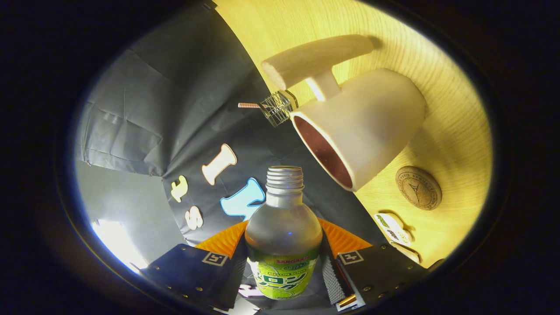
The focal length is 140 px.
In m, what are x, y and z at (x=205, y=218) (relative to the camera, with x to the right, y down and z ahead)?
(-0.513, 0.410, 0.767)

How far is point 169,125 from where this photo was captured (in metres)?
0.70

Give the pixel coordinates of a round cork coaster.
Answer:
[418,188]

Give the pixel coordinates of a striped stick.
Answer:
(248, 106)

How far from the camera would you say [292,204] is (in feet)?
0.34

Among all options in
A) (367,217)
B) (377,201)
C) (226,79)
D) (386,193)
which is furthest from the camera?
(226,79)

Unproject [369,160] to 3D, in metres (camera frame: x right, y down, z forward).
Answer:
(0.046, -0.002, 0.067)

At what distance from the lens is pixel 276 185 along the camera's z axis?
103mm

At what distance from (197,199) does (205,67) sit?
3.165 ft

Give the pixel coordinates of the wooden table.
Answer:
(455, 131)

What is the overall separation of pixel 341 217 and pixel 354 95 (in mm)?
603

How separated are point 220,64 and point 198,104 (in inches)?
12.34

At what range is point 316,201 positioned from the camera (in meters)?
0.59

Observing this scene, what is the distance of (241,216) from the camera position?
0.68 m

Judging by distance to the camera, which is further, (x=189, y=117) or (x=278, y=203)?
(x=189, y=117)

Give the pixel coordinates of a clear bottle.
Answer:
(283, 232)

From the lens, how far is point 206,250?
0.07 metres

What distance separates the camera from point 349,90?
0.07 m

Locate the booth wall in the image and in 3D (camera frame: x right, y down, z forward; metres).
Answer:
[175,109], at (-0.688, -0.387, 0.646)

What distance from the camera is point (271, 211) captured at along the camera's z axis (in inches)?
3.99

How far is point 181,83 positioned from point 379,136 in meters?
0.96

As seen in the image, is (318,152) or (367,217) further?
(367,217)

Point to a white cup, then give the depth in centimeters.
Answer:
(371, 122), 6.4 centimeters
